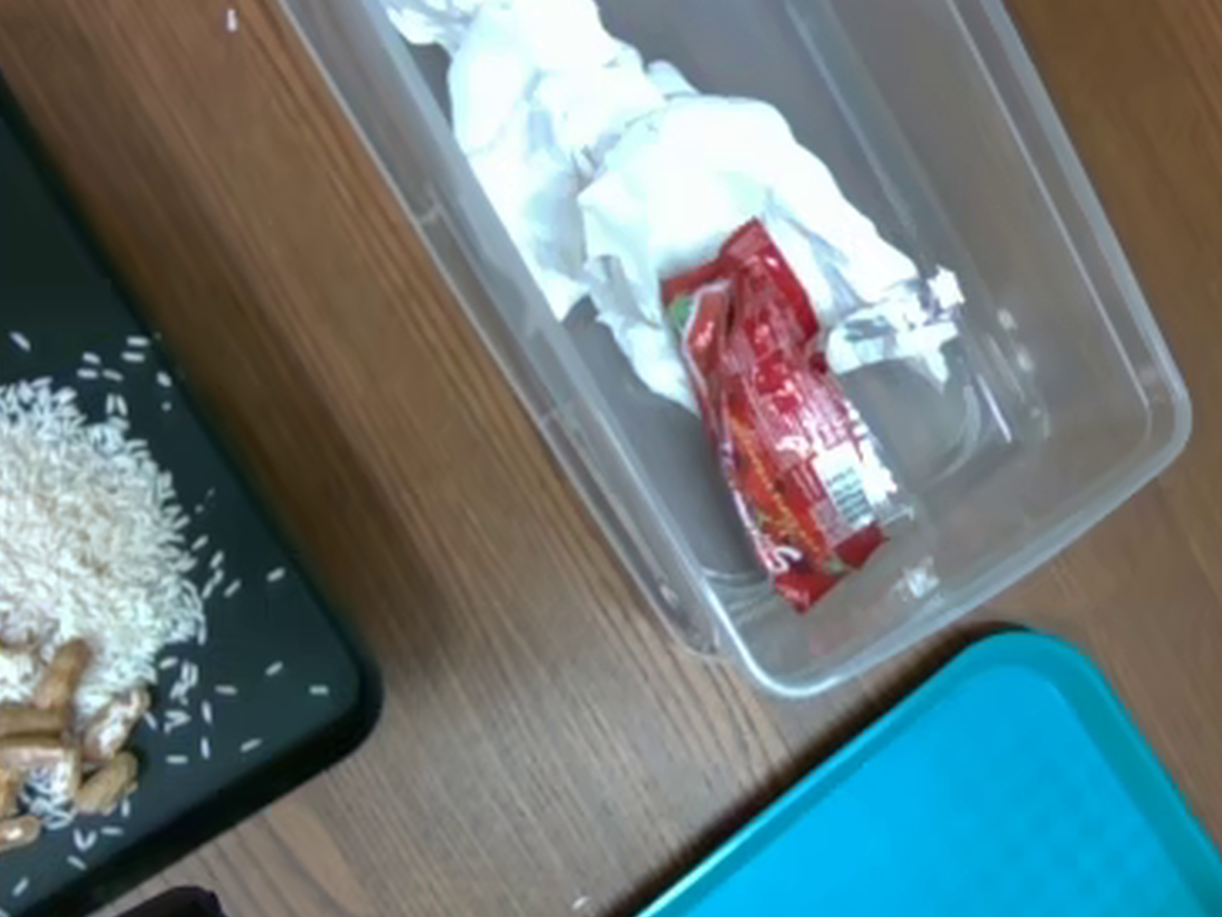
> If the camera pans steadily, which direction, left or right, makes the red wrapper drop out of view soonest? Return JSON.
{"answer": "left"}
> Which side should I shove the red wrapper from, right or left, so it slides out of the frame across the more distant side edge? Return JSON.
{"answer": "right"}
